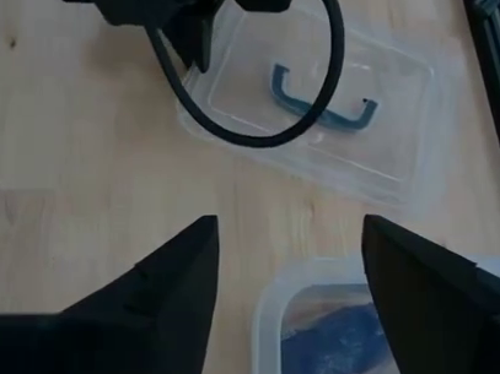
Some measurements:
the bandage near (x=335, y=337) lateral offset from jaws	right by 2.2 in
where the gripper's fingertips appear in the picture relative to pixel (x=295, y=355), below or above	above
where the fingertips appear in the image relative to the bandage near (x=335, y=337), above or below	above
